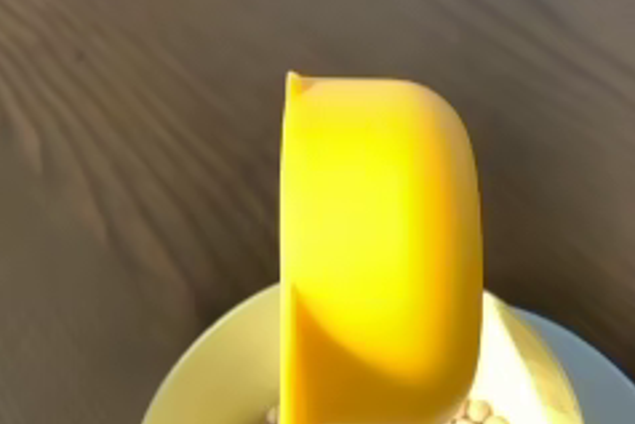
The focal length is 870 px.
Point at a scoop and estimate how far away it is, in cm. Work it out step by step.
Position in the image: (377, 164)
Edge pixels: (284, 302), (481, 305)
Apparent size = sqrt((481 - 284)^2 + (305 - 302)^2) = 197 px
Actual size: about 2.6 cm
Depth = focal length * actual size / apparent size = 870 * 2.6 / 197 = 11.5 cm
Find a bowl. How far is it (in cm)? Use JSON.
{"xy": [217, 390], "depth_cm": 26.0}
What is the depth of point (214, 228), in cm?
39.1
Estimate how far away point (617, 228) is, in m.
0.33
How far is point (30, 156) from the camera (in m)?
0.46
